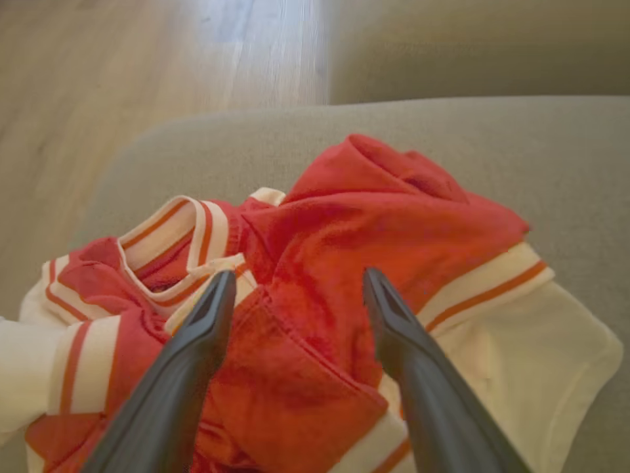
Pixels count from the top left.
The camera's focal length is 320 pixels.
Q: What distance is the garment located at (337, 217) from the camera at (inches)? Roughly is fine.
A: about 5 in
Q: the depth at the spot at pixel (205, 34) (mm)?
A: about 1060 mm
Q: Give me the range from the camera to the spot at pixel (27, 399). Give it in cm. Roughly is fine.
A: about 12 cm
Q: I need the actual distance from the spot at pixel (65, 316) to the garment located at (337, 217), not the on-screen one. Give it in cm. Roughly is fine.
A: about 13 cm
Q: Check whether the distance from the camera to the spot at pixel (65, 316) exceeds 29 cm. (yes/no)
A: no
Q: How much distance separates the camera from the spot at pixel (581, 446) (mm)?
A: about 140 mm
